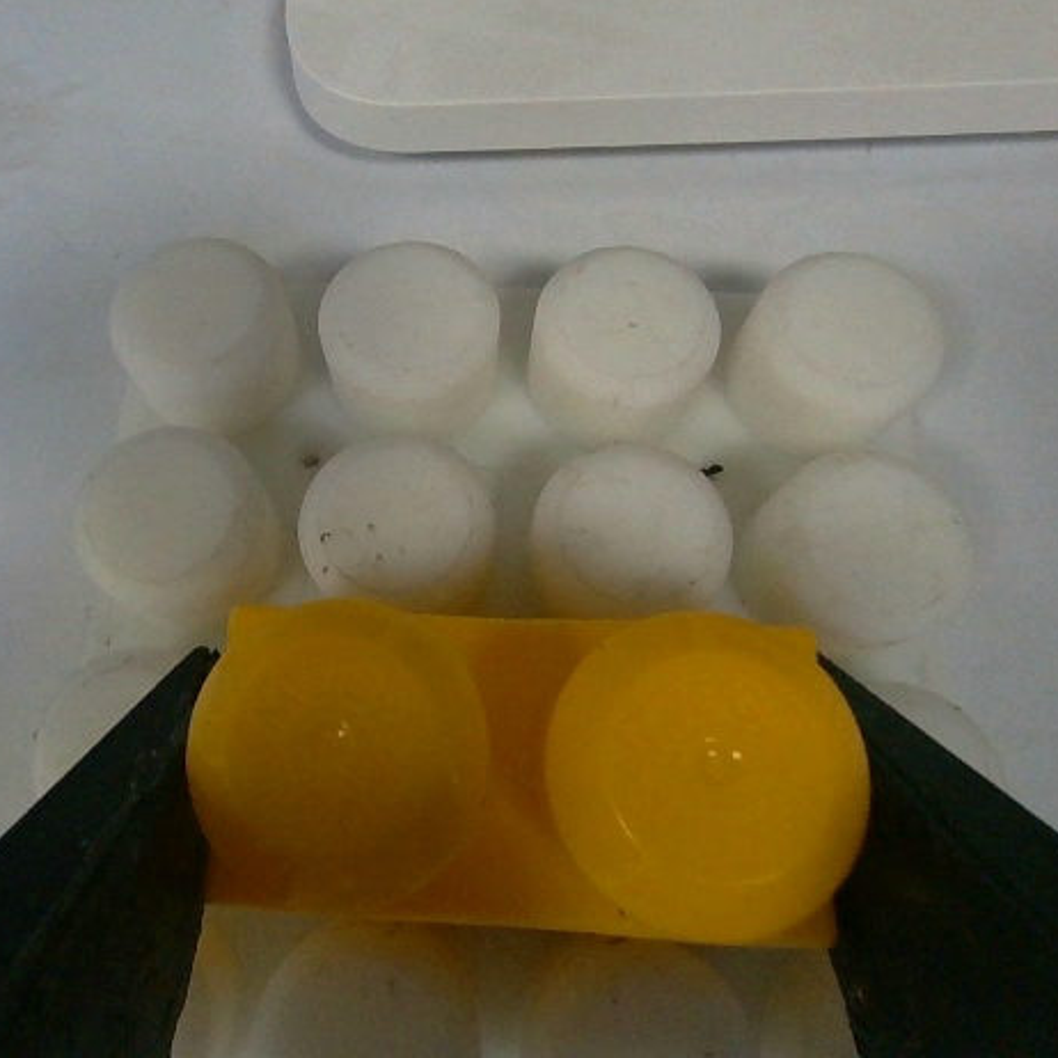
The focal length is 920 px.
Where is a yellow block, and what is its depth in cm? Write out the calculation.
Location: (649, 777)
Edge pixels: (188, 758), (865, 784)
Size in pixels = √((865 − 188)² + (784 − 758)²) = 677 px
Physical size ≈ 5.5 cm
Depth = focal length × physical size ÷ size in pixels = 920 × 5.5 ÷ 677 = 7.5 cm
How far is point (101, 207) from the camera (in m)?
0.157
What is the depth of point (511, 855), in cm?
8.4
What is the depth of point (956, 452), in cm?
14.0
